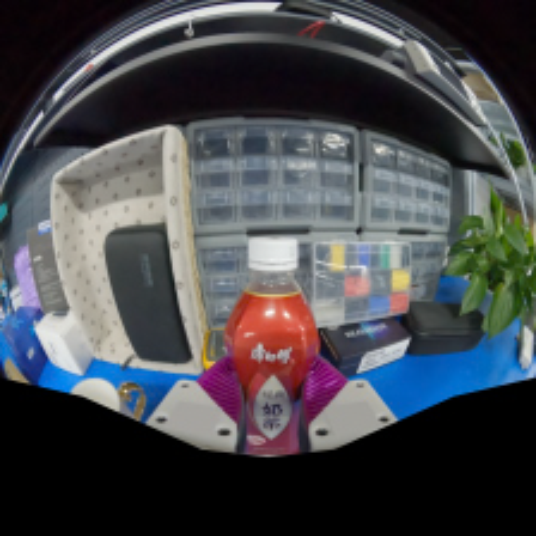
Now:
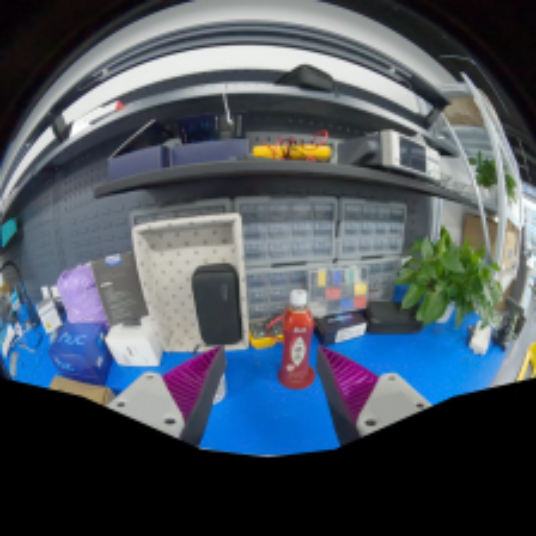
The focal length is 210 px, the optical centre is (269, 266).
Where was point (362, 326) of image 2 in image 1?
[403, 344]
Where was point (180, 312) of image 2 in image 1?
[114, 304]
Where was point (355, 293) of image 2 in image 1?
[392, 286]
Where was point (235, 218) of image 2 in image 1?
[165, 130]
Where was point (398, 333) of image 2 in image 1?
[449, 352]
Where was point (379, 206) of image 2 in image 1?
[417, 155]
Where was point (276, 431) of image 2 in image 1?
out of view
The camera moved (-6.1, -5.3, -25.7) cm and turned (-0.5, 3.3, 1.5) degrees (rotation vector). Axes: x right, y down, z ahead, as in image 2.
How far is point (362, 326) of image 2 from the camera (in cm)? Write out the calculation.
Same point in image 1: (403, 344)
Lens distortion: too large to triangulate
Depth by eye ≈ 54.4 cm
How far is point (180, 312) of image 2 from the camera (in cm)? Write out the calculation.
Same point in image 1: (114, 304)
Lens distortion: too large to triangulate
Depth by eye ≈ 55.8 cm
